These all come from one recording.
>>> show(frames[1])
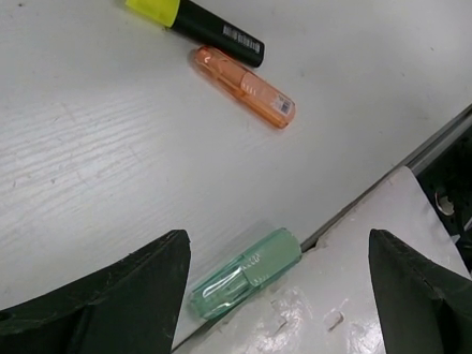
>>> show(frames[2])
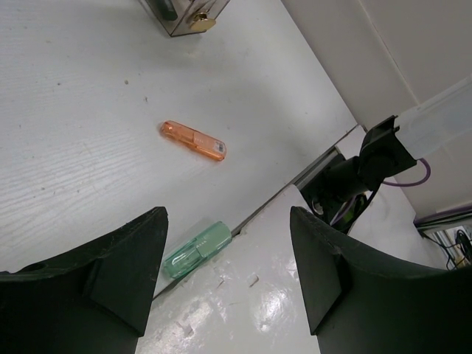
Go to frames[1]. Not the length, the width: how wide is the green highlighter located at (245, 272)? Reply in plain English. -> Around 2.5 centimetres across.
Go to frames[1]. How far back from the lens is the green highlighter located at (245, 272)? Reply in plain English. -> Around 26.2 centimetres.
